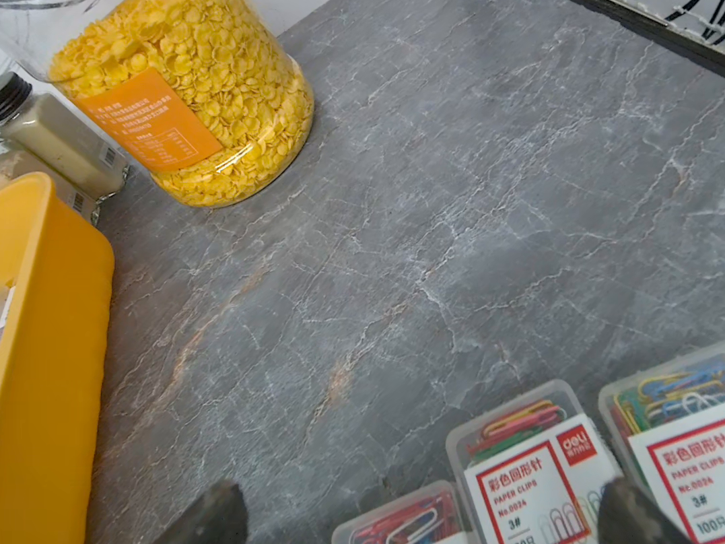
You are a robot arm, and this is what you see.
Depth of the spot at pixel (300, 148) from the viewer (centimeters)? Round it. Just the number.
34
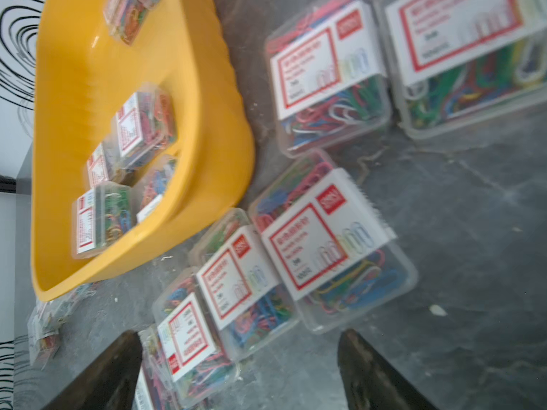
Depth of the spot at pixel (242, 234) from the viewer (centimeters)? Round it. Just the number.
14
